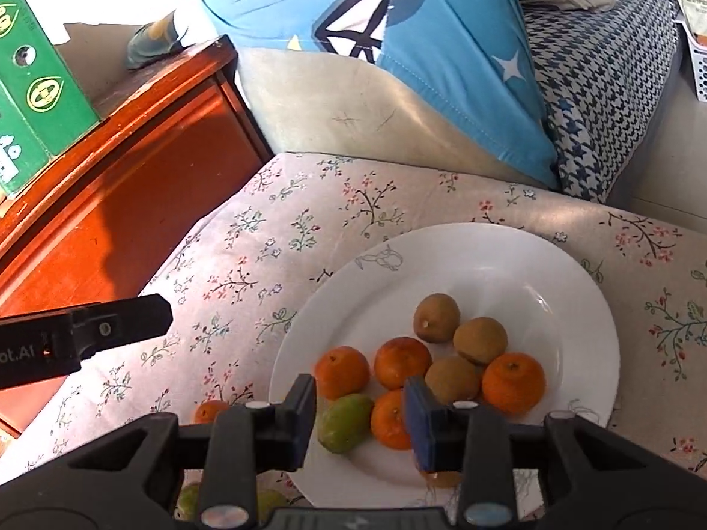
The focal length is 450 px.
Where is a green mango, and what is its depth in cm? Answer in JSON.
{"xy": [343, 422], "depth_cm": 22.5}
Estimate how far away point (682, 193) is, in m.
0.703
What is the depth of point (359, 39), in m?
0.312
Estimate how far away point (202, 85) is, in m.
0.434
